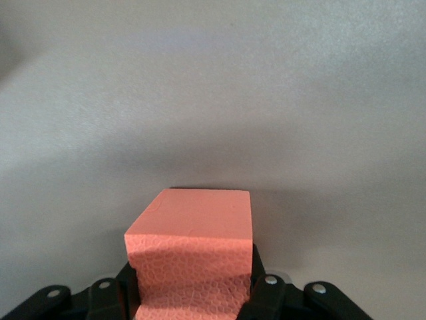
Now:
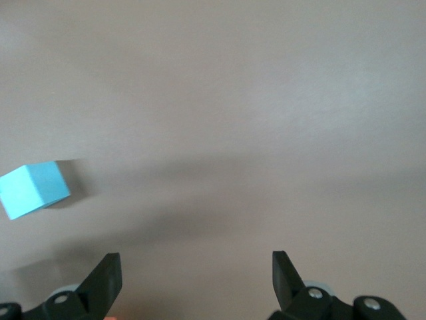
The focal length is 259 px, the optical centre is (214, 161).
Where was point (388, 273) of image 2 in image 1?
out of view
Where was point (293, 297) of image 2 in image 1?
on the gripper
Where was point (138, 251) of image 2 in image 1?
[151, 173]
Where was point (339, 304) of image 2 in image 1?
on the gripper
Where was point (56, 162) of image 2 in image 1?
out of view
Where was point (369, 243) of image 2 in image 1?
out of view
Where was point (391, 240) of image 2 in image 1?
out of view
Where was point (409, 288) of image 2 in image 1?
out of view
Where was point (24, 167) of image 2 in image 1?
out of view
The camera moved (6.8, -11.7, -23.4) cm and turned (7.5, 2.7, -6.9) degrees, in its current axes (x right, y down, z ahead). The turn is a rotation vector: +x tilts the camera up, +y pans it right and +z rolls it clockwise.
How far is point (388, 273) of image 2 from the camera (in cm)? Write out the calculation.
In image 1: out of view, so can't triangulate
Estimated depth: about 36.9 cm
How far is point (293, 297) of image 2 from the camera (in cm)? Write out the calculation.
In image 1: it moves with the camera, so can't triangulate
Estimated depth: about 11.1 cm
